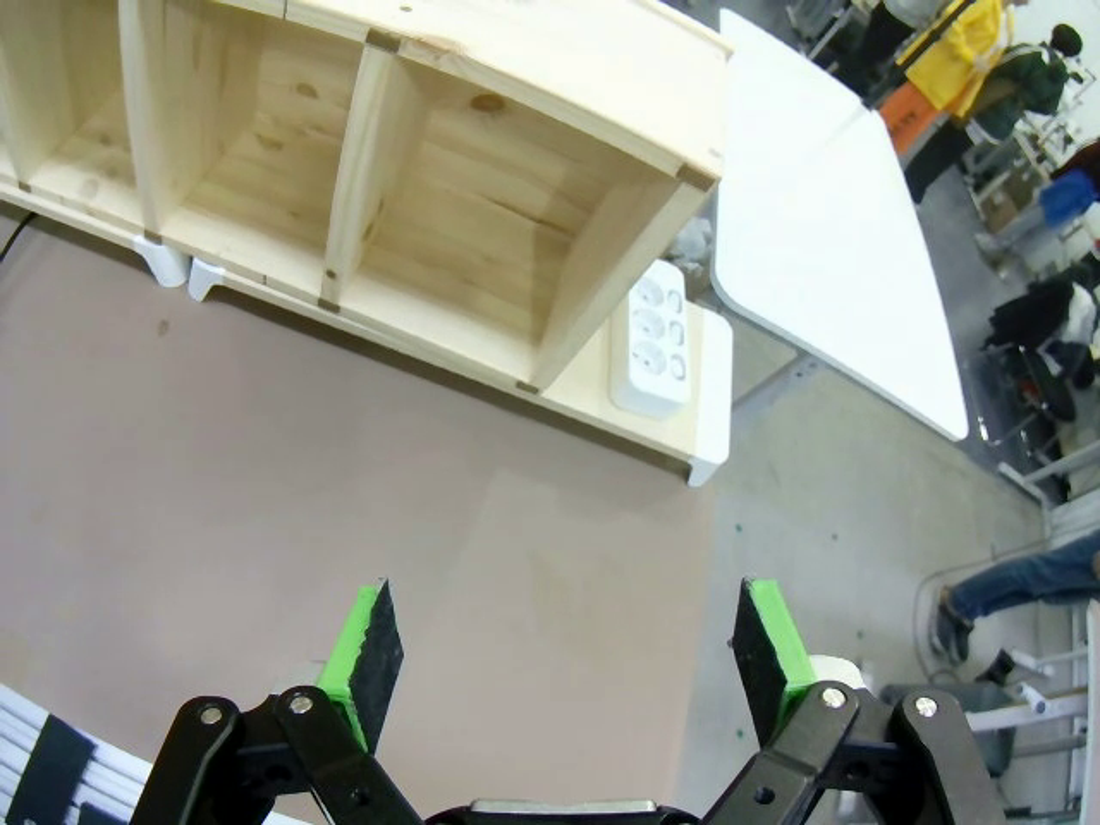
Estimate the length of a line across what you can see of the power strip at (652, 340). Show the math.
True span ≈ 7.6 cm
Edge pixels: (612, 340), (686, 340)
Span in pixels = 686 − 612 = 74 px
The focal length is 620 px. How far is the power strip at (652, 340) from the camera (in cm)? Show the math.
Depth = focal length × true span / span in pixels = 620 × 7.6 / 74 = 63.7 cm
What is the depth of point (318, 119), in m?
0.537
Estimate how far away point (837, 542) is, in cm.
196.8
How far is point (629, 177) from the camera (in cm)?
47.8
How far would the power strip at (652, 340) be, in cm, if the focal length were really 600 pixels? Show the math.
Depth = focal length × true span / span in pixels = 600 × 7.6 / 74 = 61.6 cm
